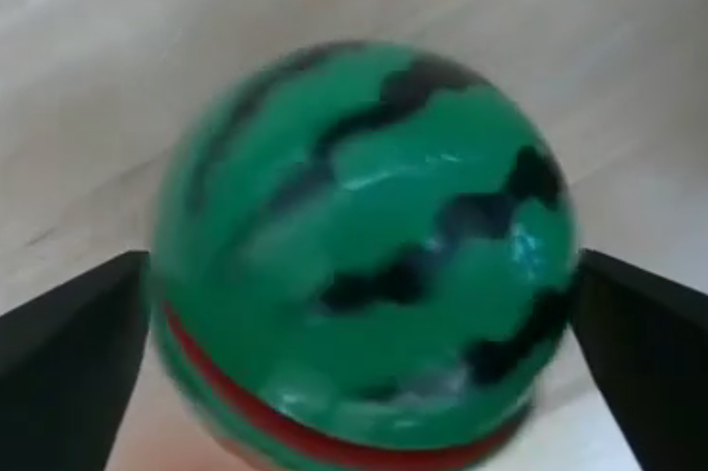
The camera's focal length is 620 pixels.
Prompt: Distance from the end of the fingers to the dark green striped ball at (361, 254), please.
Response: About 3.1 centimetres

